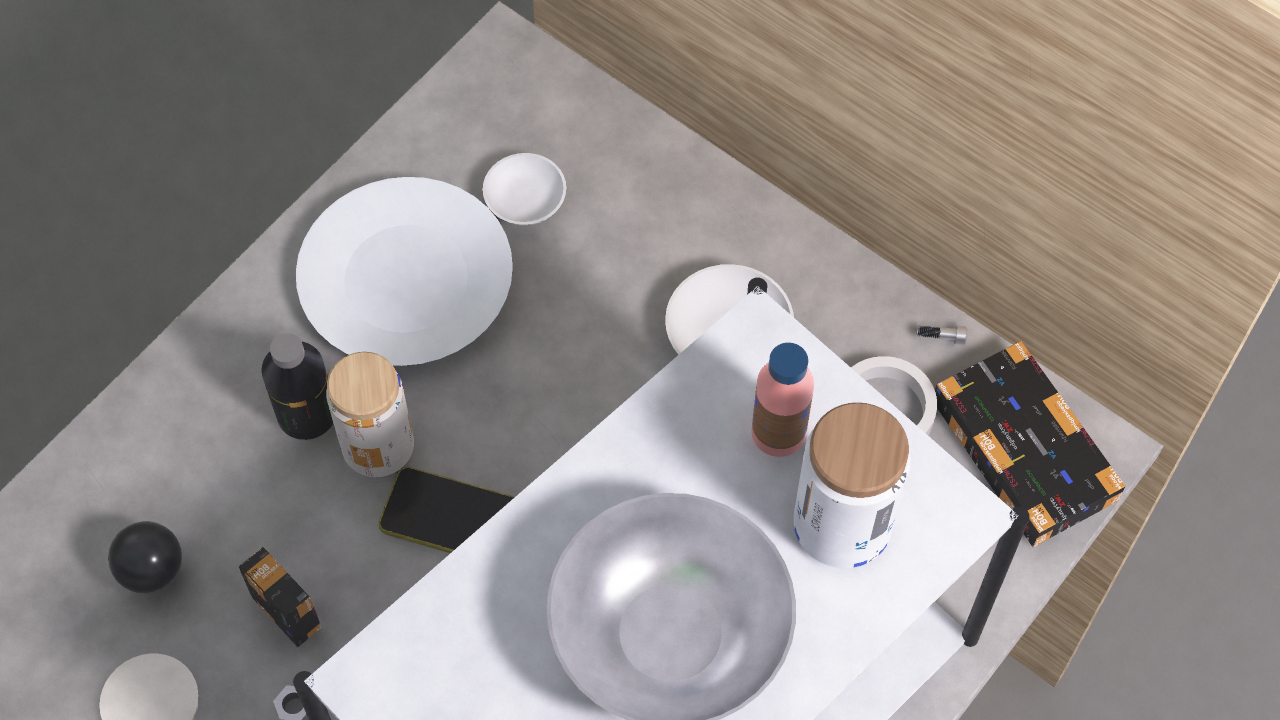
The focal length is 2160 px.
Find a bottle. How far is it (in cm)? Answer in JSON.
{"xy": [783, 401], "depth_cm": 167.7}
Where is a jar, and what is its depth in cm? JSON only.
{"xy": [370, 414], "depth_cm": 194.9}
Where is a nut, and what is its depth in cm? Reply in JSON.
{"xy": [282, 702], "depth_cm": 195.2}
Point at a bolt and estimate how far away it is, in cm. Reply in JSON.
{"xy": [944, 333], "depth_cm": 212.6}
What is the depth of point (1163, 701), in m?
2.871
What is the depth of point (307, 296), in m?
2.137
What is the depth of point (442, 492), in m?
2.054
